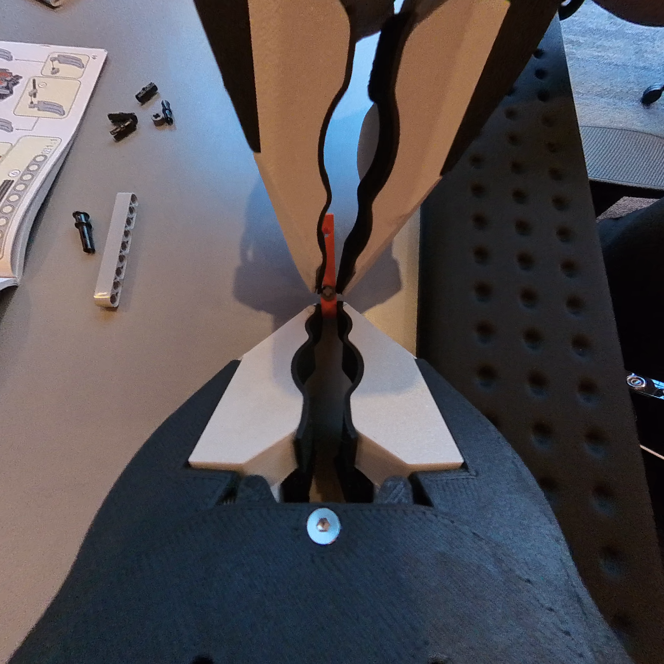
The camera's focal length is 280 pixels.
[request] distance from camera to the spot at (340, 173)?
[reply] 18.4 cm.
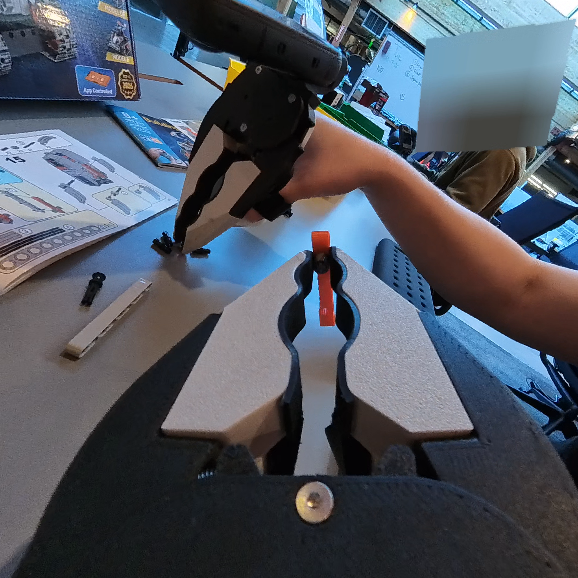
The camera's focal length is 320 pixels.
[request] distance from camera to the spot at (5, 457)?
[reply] 14.4 cm.
